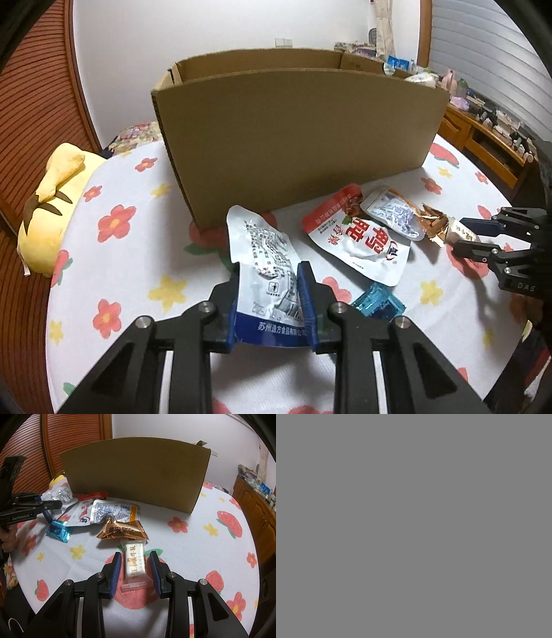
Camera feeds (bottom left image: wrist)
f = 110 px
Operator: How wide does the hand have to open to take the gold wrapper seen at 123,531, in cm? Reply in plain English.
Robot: The gold wrapper seen at 123,531 measures 2.2 cm across.
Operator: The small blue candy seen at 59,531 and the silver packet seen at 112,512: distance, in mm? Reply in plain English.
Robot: Between the small blue candy seen at 59,531 and the silver packet seen at 112,512, the distance is 98 mm.
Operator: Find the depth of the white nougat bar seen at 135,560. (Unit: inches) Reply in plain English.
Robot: The white nougat bar seen at 135,560 is at a depth of 4.2 in.
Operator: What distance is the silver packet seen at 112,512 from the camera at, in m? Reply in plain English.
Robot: The camera is separated from the silver packet seen at 112,512 by 0.157 m.
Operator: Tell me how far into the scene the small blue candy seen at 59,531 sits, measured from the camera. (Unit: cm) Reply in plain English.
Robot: From where the picture was taken, the small blue candy seen at 59,531 is about 14.4 cm away.
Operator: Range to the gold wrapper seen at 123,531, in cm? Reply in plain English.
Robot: From where the picture was taken, the gold wrapper seen at 123,531 is about 12.9 cm away.
